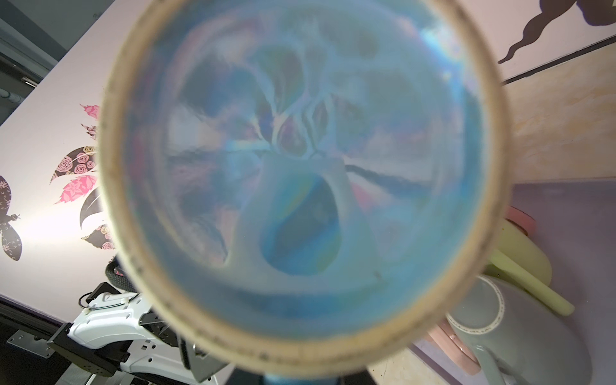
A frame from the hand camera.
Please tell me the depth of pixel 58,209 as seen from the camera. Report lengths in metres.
0.644
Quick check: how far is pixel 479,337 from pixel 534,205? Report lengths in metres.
0.215
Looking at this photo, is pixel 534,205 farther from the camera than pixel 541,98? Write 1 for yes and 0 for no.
0
